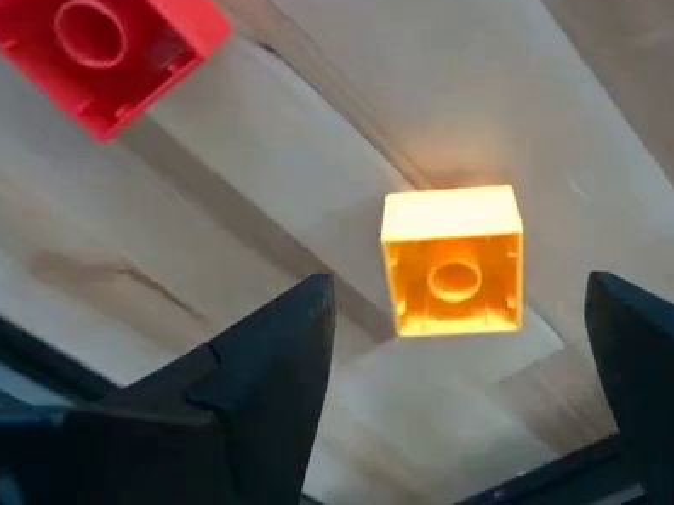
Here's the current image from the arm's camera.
Q1. Is the red square block @ (97, 17) currently left of the gripper?
[1] No [2] Yes
A1. 2

Q2. The red square block @ (97, 17) won't move. To reach it, does the small yellow-orange square block @ (451, 283) go up or down in the image?
[1] down [2] up
A2. 2

Q3. The small yellow-orange square block @ (451, 283): which way does the red square block @ (97, 17) have to move to get there, right or left?
[1] right [2] left
A3. 1

